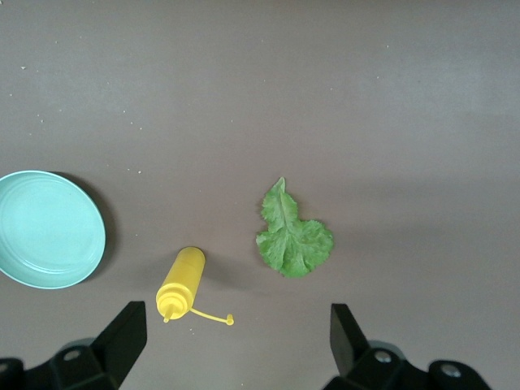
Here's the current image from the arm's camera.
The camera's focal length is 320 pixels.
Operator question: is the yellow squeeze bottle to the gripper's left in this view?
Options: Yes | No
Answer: Yes
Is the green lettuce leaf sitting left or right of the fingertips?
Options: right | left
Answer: right
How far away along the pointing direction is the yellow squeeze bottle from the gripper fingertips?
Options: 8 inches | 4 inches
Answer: 8 inches
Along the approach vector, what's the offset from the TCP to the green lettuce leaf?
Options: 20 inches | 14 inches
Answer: 14 inches
